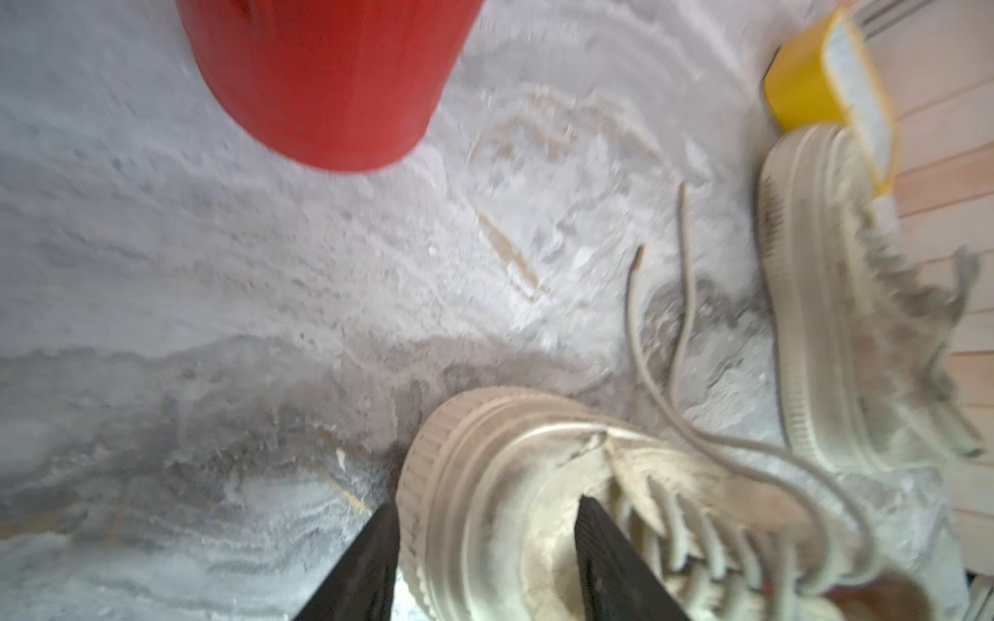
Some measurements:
[request] Fingertips to the shoe at (864, 326): how far?
(a) 17 cm (b) 11 cm (c) 6 cm (d) 28 cm
[reply] d
